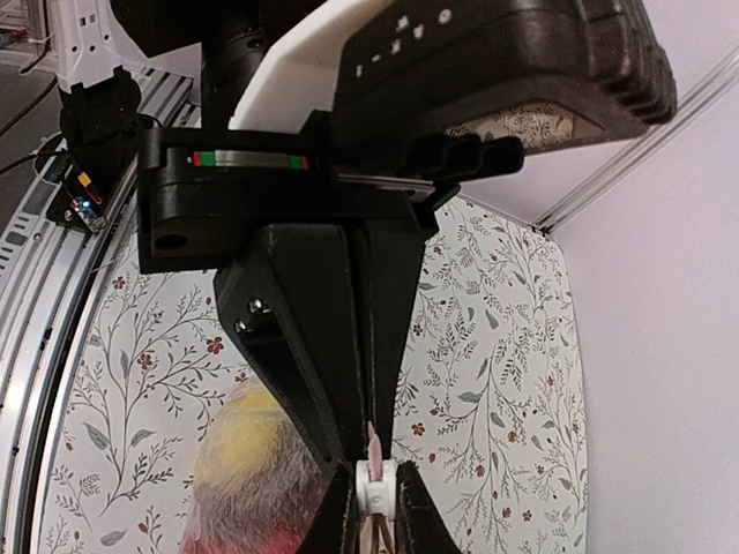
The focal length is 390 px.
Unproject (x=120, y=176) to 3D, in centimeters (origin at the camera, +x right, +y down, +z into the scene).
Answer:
(-31.0, -12.2, 40.9)

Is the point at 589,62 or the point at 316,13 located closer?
the point at 589,62

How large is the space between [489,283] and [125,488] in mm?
552

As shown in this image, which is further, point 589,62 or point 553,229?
point 553,229

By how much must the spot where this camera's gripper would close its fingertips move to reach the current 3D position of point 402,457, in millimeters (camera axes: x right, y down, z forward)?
(34, 155, 318)

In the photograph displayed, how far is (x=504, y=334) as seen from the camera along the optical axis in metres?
0.56

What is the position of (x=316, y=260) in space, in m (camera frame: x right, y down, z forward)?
(-0.013, -0.003, 0.091)

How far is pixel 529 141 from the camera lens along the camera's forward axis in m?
0.06

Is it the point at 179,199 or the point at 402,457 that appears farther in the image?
the point at 402,457

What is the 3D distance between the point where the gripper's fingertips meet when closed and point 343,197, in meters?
0.07

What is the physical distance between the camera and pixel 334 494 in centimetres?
7.5

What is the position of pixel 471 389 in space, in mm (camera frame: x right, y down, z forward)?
(132, 152, 492)

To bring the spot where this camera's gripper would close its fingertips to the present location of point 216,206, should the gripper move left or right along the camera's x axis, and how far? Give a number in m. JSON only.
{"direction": "left", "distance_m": 0.035}

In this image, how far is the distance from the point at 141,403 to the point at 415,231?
0.35 m

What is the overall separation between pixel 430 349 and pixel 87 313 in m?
0.41

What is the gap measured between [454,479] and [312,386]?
1.345 ft

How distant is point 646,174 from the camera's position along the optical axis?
1.828ft

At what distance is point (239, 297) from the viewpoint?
0.356 ft

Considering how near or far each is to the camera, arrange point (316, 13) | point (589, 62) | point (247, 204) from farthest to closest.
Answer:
point (247, 204), point (316, 13), point (589, 62)

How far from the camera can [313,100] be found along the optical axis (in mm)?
87

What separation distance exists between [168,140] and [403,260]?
2.66 inches

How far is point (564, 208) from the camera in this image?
2.364 feet

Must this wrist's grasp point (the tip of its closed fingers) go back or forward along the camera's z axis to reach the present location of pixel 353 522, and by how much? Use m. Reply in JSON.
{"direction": "back", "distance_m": 0.019}

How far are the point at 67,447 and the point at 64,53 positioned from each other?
0.37m

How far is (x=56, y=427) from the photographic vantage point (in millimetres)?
275

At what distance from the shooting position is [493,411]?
0.49 meters

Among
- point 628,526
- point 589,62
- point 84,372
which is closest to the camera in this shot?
point 589,62
